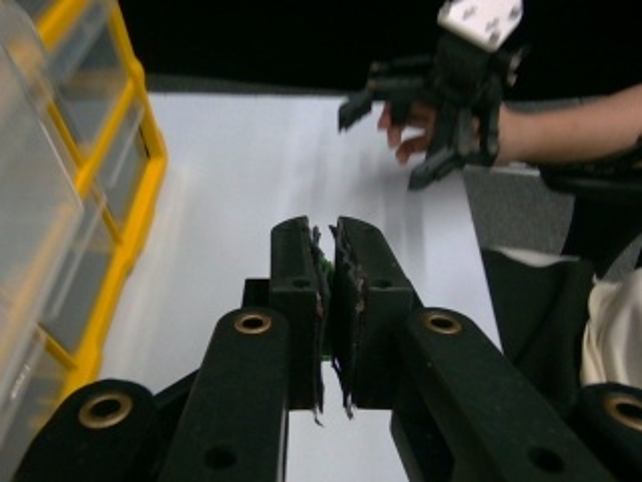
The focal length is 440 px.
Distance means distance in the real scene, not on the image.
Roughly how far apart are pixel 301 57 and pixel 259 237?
3.878 feet

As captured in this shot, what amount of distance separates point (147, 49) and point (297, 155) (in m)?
1.252

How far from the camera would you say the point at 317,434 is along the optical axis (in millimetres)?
325

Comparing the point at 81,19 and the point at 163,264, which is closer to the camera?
the point at 81,19

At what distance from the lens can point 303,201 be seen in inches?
18.48

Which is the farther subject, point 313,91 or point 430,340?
point 313,91

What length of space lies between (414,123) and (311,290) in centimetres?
39.7

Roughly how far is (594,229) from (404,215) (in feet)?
0.845

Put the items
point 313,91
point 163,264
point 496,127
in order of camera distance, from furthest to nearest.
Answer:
point 313,91 > point 163,264 > point 496,127

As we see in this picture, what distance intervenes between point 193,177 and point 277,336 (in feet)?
1.459

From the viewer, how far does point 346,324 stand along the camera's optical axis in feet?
0.286

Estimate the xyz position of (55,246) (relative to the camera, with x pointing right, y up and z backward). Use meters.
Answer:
(-0.169, -0.003, -0.261)

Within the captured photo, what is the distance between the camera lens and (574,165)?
497 mm

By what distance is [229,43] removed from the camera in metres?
1.429

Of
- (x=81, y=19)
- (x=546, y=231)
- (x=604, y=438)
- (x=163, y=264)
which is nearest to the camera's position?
(x=604, y=438)

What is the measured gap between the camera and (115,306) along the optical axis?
1.236 ft

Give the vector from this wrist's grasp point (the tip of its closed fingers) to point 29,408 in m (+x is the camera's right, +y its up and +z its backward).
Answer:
(-0.190, -0.102, -0.153)

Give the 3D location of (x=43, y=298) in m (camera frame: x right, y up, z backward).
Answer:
(-0.170, -0.035, -0.251)

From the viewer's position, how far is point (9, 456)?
0.249 meters

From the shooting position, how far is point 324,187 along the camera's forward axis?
0.485 m

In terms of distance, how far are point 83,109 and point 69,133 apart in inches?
1.15

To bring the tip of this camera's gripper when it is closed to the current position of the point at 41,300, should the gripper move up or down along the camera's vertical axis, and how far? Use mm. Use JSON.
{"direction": "down", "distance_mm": 29}

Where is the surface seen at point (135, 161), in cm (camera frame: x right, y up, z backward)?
(-18.8, 8.0, -42.5)

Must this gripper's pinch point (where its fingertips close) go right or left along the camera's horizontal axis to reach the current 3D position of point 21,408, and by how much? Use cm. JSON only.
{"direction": "left", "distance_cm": 18.9}

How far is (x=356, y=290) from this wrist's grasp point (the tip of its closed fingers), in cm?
3.2

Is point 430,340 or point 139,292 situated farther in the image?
point 139,292

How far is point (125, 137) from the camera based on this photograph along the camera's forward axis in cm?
37.3
